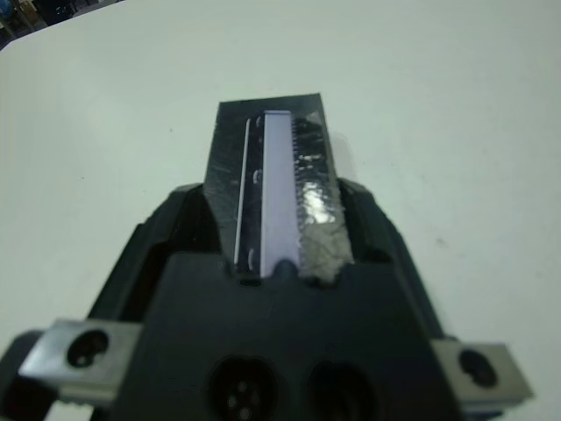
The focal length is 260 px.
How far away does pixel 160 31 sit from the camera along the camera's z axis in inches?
12.89

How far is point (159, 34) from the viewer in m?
0.32

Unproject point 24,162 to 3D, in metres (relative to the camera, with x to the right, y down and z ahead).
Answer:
(-0.232, -0.047, 0.246)

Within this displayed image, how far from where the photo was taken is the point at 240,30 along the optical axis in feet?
0.94

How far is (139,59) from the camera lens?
30.0 centimetres

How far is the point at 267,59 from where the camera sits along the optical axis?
24.9 cm

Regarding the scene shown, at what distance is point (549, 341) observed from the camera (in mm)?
101

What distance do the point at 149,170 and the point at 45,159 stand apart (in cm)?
12.4

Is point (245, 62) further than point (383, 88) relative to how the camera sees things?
Yes

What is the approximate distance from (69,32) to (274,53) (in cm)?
38.2

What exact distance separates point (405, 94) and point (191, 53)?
0.733 feet

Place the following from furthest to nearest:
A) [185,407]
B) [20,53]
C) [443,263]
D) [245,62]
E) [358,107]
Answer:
[20,53], [245,62], [358,107], [443,263], [185,407]

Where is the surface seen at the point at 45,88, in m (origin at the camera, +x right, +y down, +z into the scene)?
(-0.277, -0.155, 0.319)

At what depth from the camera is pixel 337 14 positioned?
26.5cm

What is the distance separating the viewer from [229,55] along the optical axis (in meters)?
0.27

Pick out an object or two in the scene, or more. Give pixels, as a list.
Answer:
- lid [276, 189]

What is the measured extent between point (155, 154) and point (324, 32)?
0.20 meters

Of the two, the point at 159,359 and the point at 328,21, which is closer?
the point at 159,359
